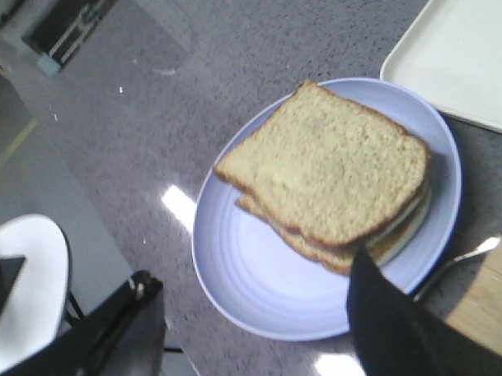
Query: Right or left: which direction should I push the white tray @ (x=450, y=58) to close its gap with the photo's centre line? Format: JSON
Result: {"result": "left"}
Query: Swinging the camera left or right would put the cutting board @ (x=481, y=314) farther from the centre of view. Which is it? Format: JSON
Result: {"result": "left"}
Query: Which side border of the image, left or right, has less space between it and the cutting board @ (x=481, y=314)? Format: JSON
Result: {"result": "right"}
